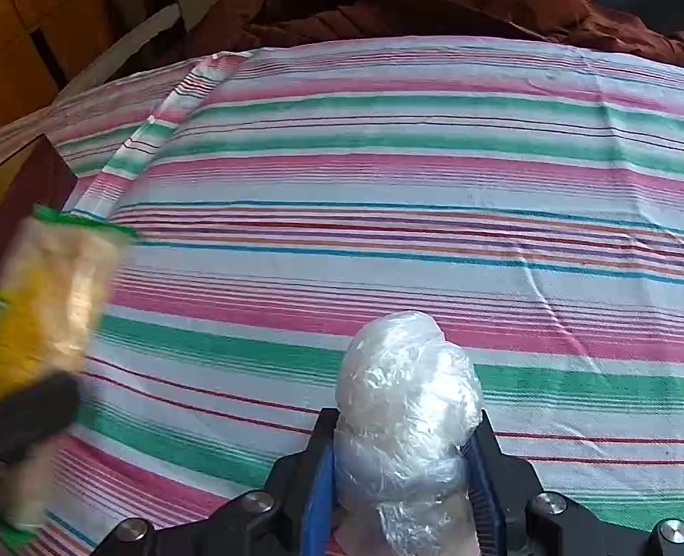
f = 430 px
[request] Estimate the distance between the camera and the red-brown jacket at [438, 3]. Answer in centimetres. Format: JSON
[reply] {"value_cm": 35.6}
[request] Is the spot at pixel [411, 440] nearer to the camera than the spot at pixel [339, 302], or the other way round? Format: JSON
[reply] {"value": "spot at pixel [411, 440]"}
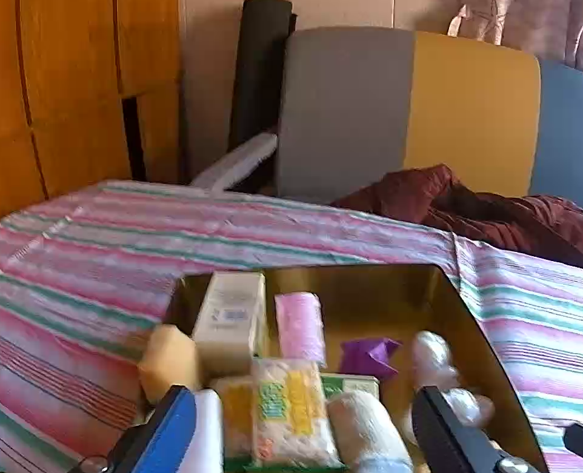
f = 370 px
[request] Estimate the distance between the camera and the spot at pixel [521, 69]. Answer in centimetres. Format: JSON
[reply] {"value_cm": 84.2}
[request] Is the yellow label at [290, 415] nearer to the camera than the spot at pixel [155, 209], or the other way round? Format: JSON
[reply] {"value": "yellow label at [290, 415]"}
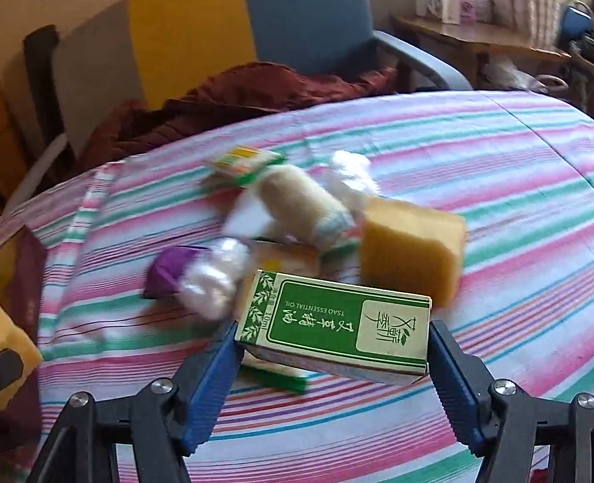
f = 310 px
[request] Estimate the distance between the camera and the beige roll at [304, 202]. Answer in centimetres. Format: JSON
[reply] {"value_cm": 22.2}
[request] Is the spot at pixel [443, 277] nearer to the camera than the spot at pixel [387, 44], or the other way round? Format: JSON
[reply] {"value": "spot at pixel [443, 277]"}
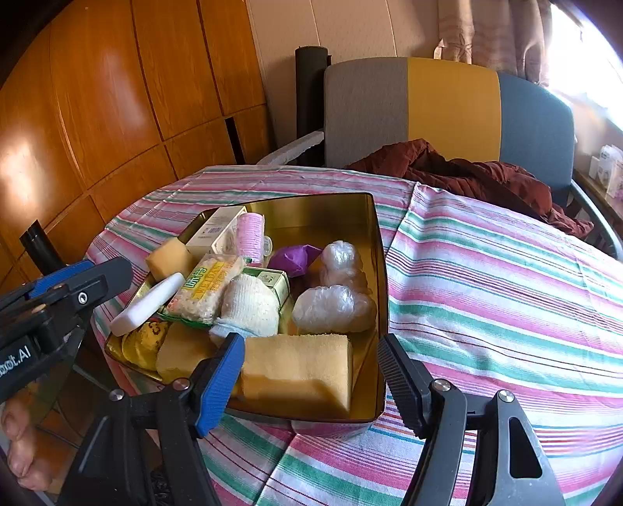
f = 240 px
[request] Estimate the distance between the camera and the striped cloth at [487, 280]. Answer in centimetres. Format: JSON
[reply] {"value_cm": 23.2}
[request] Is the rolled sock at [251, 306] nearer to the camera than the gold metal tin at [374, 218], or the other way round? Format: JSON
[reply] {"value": "rolled sock"}
